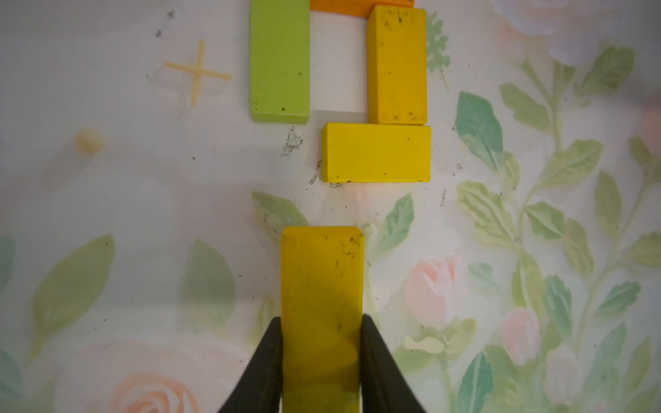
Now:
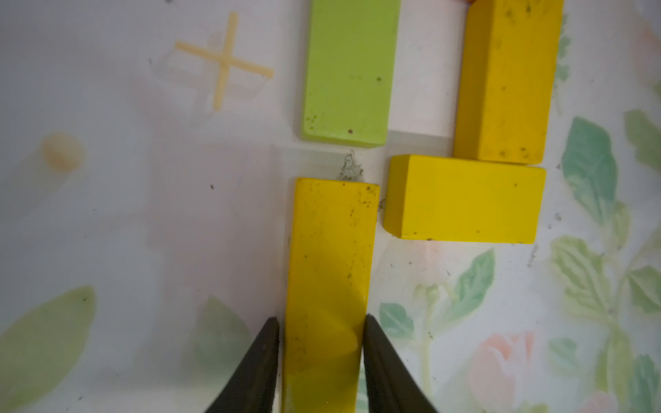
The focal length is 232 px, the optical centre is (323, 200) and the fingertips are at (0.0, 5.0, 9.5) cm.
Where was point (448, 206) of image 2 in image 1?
[360, 157]
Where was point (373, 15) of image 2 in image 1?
[291, 33]
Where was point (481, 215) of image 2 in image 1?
[386, 162]
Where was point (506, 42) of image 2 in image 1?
[387, 42]
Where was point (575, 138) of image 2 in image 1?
[463, 106]
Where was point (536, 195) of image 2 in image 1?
[426, 145]
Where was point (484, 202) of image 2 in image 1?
[386, 153]
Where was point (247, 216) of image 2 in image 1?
[221, 177]
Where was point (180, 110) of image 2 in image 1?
[168, 106]
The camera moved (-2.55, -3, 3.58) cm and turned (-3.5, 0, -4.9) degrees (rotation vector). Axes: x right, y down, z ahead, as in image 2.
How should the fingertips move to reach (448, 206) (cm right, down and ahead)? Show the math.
Same point in image 1: (360, 157)
Lens distortion: small
Without the rotation = (360, 157) rotated by (3.5, 0, 4.9) degrees = (365, 146)
Parallax in x = 365 − 448 = -83 px
Pixels from centre = 365 − 323 = 42 px
Depth = (focal length × move right − pixels from centre × move ahead) ÷ parallax = (232 × (-2.55) − 42 × 3.58) ÷ (-83) = (-591.6 − 150.36) ÷ (-83) = -741.96 ÷ (-83) = 8.9 cm
Right of the camera = (x − centre x) × depth ÷ focal length = (448 − 323) × 8.9 ÷ 232 = 4.8 cm
Down from the camera = (y − centre y) × depth ÷ focal length = (206 − 200) × 8.9 ÷ 232 = 0.2 cm
From the fingertips = (right, down, depth) − fingertips = (4.8, 0.2, 8.9) − (0.0, 5.0, 9.5) = (4.8, -4.8, -0.6) cm
Would the fingertips close on that exact spot? no
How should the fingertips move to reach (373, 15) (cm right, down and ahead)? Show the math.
Same point in image 1: (291, 33)
Lens distortion: small
Without the rotation = (291, 33) rotated by (3.5, 0, 4.9) degrees = (305, 8)
Parallax in x = 305 − 373 = -68 px
Pixels from centre = 305 − 323 = -18 px
Depth = (focal length × move right − pixels from centre × move ahead) ÷ parallax = (232 × (-2.55) − (-18) × 3.58) ÷ (-68) = (-591.6 − (-64.44)) ÷ (-68) = -527.16 ÷ (-68) = 7.8 cm
Right of the camera ≈ 1.7 cm
Down from the camera ≈ -5.8 cm
From the fingertips = (right, down, depth) − fingertips = (1.7, -5.8, 7.8) − (0.0, 5.0, 9.5) = (1.7, -10.8, -1.7) cm
Would the fingertips close on that exact spot? no
